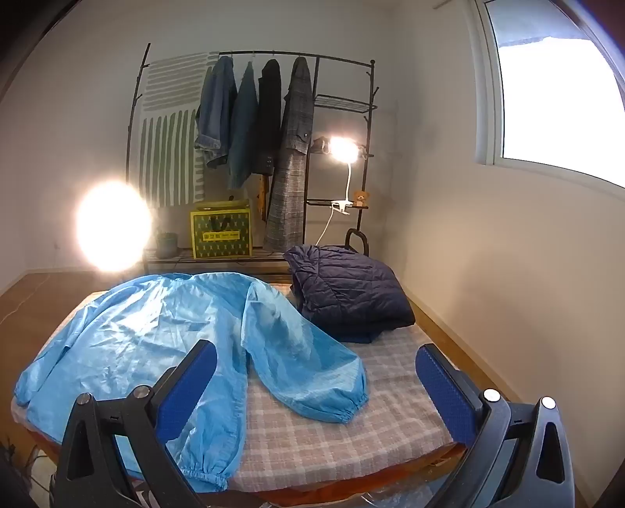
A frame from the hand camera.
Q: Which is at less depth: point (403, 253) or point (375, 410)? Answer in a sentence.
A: In the depth comparison of point (403, 253) and point (375, 410), the closer one is point (375, 410).
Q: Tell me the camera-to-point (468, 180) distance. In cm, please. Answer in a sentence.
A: The distance between the lens and point (468, 180) is 90.8cm.
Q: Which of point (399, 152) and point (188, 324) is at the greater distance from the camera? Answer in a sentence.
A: Of the two, point (399, 152) and point (188, 324), the farther is point (399, 152).
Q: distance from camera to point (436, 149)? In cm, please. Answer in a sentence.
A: The camera is separated from point (436, 149) by 108.2cm.
